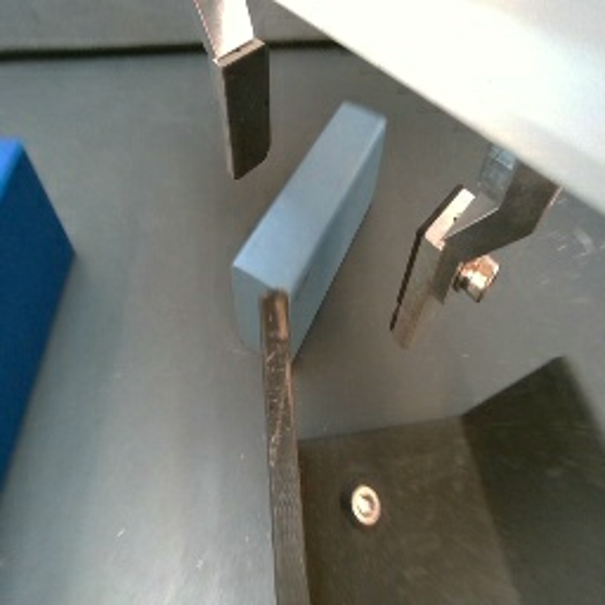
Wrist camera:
Q1. Calculate the distance from the point at <254, 388> to the point at <119, 358>.
A: 61 mm
B: 124 mm
A1. A

Q2. Calculate the distance from the point at <445, 180> to the point at <171, 287>.
A: 319 mm
B: 168 mm
A2. B

Q3. Calculate the distance from the point at <48, 348> to the point at <202, 277>.
A: 141 mm
B: 72 mm
A3. B

Q4. The point at <254, 388> or the point at <202, 277>, farther from camera?
A: the point at <202, 277>
B: the point at <254, 388>
A4. A

Q5. How far is the point at <445, 180> from me, looking through this camera?
A: 228 mm
B: 327 mm
A5. A

